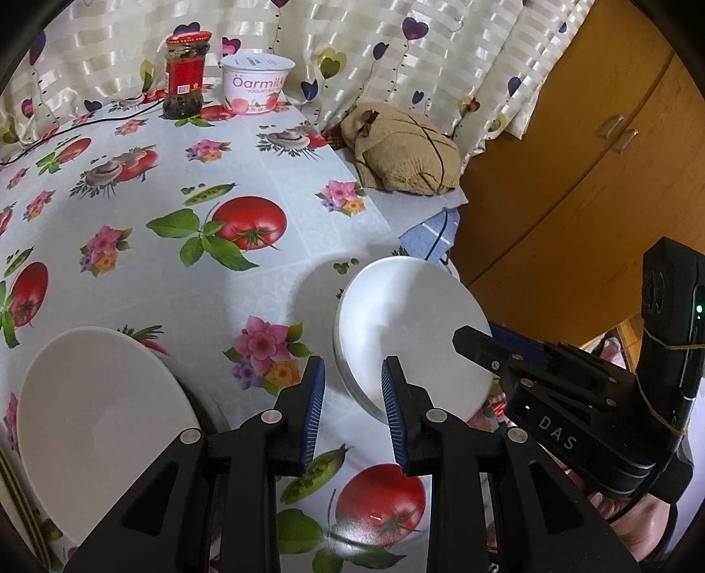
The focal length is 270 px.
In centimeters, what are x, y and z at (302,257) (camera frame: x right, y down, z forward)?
(-4.0, -3.2, 22.3)

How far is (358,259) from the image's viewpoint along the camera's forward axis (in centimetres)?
24.1

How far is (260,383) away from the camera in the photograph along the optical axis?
164 mm

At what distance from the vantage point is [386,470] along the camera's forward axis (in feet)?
0.526

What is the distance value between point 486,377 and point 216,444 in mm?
155

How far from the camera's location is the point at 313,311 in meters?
0.202

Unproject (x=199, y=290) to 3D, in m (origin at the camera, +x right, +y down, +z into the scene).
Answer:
(-0.112, -0.004, 0.179)

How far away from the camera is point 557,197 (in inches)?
22.51

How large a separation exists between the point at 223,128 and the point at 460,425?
39.9 centimetres

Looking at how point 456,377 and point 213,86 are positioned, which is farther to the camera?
point 213,86

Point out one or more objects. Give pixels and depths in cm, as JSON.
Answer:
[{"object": "white bowl", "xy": [414, 335], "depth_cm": 18.7}]

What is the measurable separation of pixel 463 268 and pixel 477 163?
0.390 m

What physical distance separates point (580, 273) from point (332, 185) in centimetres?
75.3

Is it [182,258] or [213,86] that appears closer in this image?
[182,258]

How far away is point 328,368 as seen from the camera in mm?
185

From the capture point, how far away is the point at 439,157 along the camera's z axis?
0.512 meters

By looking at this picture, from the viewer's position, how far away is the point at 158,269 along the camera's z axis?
173 mm

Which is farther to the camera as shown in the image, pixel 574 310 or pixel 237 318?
pixel 574 310
